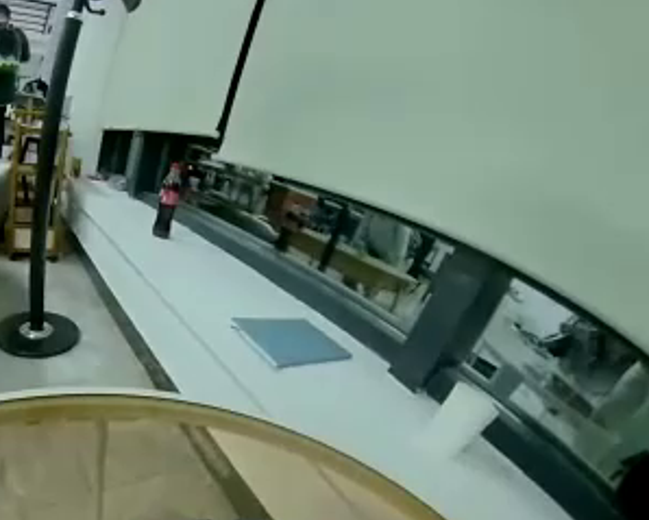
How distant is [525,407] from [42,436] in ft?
2.943

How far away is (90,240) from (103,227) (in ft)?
0.794

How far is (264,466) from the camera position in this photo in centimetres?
24.9

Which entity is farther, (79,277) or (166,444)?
(79,277)

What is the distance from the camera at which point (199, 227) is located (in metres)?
1.274

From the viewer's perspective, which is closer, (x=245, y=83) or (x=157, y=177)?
(x=245, y=83)

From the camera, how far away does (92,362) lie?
82.0cm

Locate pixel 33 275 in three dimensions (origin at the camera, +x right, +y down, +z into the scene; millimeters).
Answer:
(-862, -13, 766)

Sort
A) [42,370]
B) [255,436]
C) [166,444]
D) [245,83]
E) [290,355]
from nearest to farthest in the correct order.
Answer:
[166,444] < [255,436] < [290,355] < [42,370] < [245,83]

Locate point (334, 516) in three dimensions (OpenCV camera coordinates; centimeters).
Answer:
(2.2, 22.3, 23.7)

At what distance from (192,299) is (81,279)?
1.092 m

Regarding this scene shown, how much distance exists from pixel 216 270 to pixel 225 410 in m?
0.690

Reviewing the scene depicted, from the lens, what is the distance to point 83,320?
1.012 m

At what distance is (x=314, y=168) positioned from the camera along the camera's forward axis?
0.795m

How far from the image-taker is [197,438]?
9.49 inches

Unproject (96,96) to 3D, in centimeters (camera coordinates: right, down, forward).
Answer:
(-151.9, -130.7, 204.6)

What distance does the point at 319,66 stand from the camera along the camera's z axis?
32.53 inches

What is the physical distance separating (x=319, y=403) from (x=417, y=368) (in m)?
0.248

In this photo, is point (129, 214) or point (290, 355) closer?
point (290, 355)

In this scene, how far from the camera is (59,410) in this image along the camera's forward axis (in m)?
0.185

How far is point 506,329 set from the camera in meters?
0.849

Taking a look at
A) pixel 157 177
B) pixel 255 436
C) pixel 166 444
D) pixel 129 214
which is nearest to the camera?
pixel 166 444

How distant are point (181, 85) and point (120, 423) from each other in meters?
1.413
